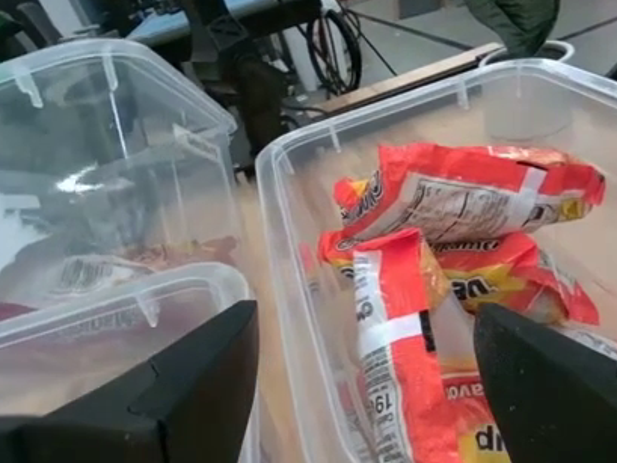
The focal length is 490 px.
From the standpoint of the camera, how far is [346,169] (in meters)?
0.322

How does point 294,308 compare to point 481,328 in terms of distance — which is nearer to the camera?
point 481,328

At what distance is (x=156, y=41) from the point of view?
0.949 m

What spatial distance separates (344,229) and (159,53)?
0.820 metres

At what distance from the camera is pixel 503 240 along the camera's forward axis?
223mm

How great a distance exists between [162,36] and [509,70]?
818 millimetres

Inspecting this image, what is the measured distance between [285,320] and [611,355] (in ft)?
0.617

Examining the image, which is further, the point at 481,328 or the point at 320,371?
the point at 320,371

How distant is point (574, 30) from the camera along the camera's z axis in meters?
3.073

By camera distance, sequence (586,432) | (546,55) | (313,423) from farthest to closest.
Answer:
(546,55)
(313,423)
(586,432)

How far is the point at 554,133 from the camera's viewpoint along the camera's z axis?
1.015ft

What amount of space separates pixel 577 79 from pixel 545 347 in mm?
232

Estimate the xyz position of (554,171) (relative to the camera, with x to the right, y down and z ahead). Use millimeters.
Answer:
(109, -27, 209)

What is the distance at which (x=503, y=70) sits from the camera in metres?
0.299

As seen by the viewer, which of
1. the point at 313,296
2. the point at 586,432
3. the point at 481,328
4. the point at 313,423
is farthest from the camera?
the point at 313,296

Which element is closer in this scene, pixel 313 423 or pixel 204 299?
pixel 313 423

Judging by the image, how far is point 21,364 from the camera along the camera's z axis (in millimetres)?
241

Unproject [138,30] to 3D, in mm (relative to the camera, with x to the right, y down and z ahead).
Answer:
(-371, -437, 1056)

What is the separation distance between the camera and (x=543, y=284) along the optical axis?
23.0 centimetres

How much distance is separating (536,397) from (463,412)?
0.297ft

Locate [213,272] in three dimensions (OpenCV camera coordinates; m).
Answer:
(-0.043, 0.019, 0.220)

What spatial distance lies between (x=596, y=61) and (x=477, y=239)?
2.947 m

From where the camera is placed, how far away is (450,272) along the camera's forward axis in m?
0.231
